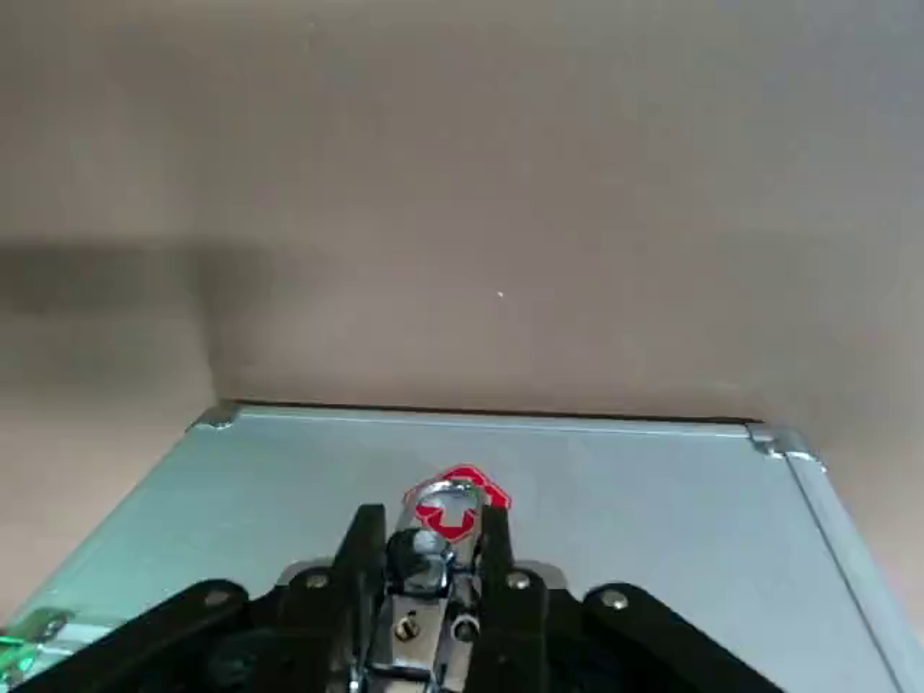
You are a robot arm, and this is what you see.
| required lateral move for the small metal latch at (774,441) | right |
